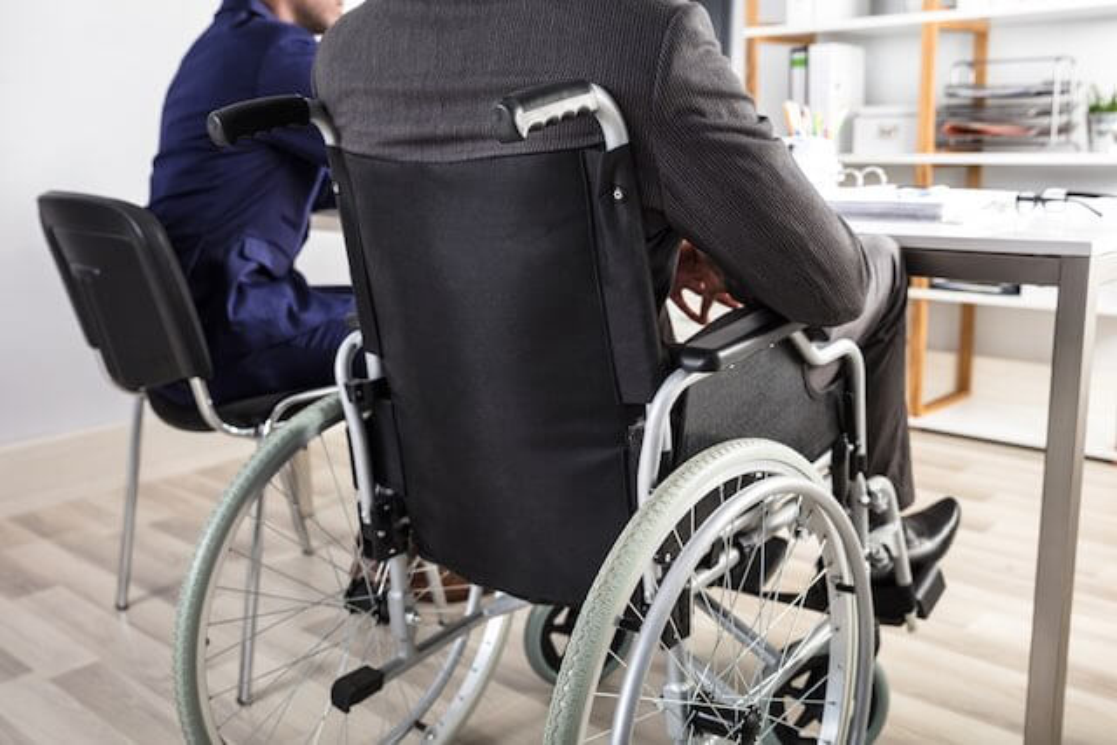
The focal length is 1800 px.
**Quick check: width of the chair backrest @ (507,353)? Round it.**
Around 0.4 m.

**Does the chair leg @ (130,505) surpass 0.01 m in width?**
Yes.

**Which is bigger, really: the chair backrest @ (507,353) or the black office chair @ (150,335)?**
The black office chair.

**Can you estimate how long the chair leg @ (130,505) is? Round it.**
Around 0.4 m.

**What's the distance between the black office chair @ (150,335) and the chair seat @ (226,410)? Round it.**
Around 0.2 m.

